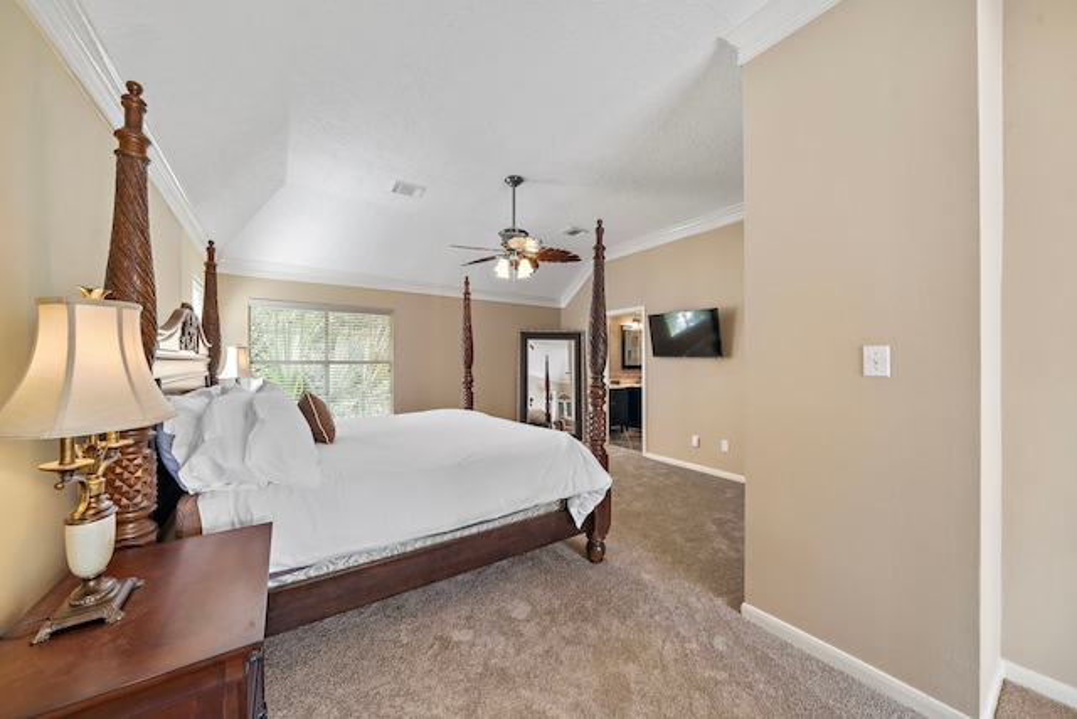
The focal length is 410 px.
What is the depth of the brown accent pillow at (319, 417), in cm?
249.8
